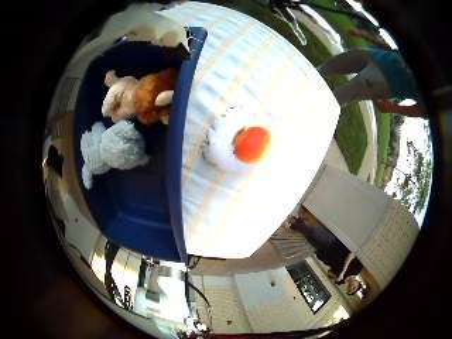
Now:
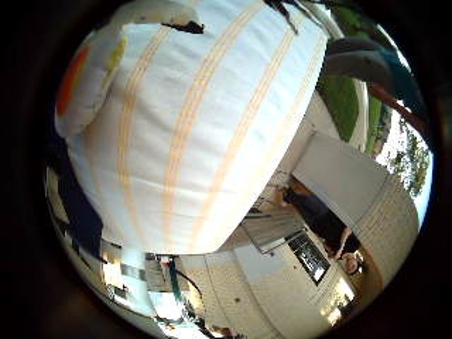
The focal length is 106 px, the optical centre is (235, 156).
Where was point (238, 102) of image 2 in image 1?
[295, 166]
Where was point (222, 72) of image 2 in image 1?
[293, 155]
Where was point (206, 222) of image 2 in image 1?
[262, 226]
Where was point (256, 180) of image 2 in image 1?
[293, 200]
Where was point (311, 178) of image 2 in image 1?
[320, 209]
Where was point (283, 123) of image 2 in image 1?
[309, 173]
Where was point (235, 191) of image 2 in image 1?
[283, 206]
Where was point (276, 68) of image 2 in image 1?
[310, 150]
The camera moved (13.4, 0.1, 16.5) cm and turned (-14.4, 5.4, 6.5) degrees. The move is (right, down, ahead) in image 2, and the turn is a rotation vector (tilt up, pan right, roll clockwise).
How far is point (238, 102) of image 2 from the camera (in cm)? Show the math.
Match in image 1: (295, 166)
Lens distortion: too large to triangulate
Depth by eye ≈ 10.8 cm
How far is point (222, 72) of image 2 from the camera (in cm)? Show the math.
Match in image 1: (293, 155)
Lens distortion: too large to triangulate
Depth by eye ≈ 8.8 cm
